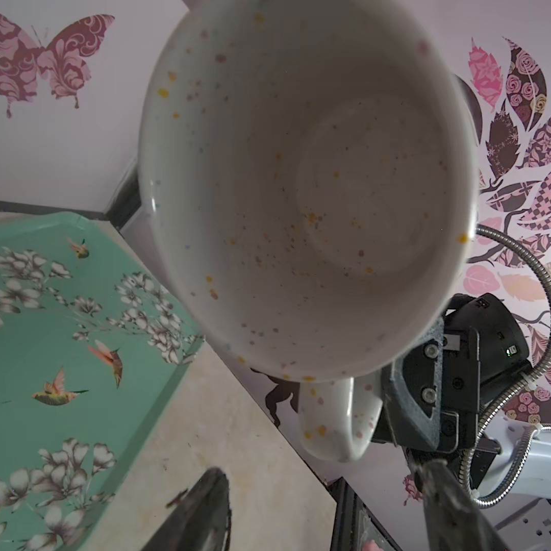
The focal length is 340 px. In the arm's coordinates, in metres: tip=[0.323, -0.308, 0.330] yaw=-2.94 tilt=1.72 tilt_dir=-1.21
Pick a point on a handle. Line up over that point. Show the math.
Handle: at (341, 430)
Where the gripper would land: below the picture
Gap right in the picture ≈ 0.000 m
Gap up in the picture ≈ 0.015 m
Picture right, in the arm's axes = (cos(yaw), sin(yaw)) = (cos(-2.94), sin(-2.94)) = (-0.980, -0.200)
Picture up, in the arm's axes = (-sin(yaw), cos(yaw)) = (0.200, -0.980)
Move = gap right × picture right + gap up × picture up = 0.000 × (-0.980, -0.200) + 0.015 × (0.200, -0.980) = (0.003, -0.015) m
Goal = tip + move = (0.323, -0.308) + (0.003, -0.015) = (0.326, -0.323) m
Distance to move = √(0.003² + (-0.015)²) = 0.015 m
Lined up before moving (within 0.02 m)? 0.015 < 0.02, so yes
